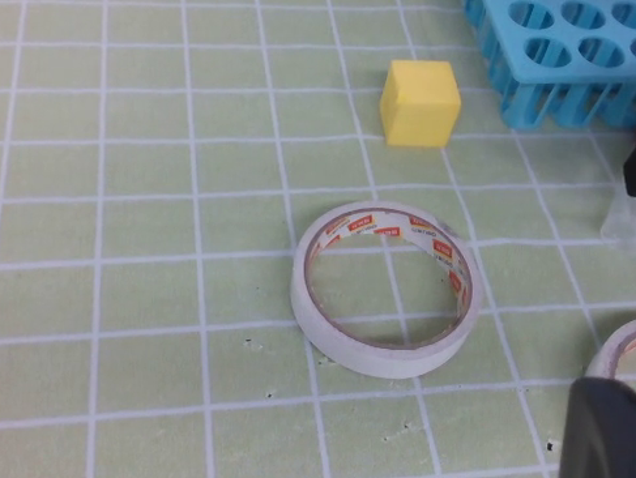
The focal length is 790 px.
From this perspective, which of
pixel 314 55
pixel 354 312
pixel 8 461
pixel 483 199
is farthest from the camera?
pixel 314 55

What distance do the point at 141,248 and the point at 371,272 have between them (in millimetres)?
120

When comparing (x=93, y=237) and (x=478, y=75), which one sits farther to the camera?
(x=478, y=75)

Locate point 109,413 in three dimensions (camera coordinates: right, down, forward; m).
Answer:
(-0.092, 0.077, 0.352)

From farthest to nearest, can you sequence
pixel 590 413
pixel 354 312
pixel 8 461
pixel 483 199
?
pixel 483 199 → pixel 354 312 → pixel 8 461 → pixel 590 413

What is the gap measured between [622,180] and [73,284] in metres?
0.321

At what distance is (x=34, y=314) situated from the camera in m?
0.379

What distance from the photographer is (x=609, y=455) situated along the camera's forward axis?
9.1 centimetres

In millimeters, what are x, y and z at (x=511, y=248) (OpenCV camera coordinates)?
(107, 5, 437)

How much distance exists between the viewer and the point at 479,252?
1.418 ft

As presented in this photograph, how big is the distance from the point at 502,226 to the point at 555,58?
4.44 inches

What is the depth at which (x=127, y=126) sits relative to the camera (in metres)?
0.462

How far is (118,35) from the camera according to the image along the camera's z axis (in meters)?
0.510

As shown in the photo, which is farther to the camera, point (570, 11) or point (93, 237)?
point (570, 11)

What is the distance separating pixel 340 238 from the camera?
1.396 ft

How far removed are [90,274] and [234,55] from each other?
188mm

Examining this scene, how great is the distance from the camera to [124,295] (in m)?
0.390

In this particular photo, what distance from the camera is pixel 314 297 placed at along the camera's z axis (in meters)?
0.380

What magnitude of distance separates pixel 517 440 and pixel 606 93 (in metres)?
0.231

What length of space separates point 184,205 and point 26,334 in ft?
0.347

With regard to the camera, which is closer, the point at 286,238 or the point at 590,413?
the point at 590,413

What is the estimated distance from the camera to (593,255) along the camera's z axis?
1.447ft

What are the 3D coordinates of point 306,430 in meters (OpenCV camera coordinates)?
(-0.005, 0.086, 0.357)
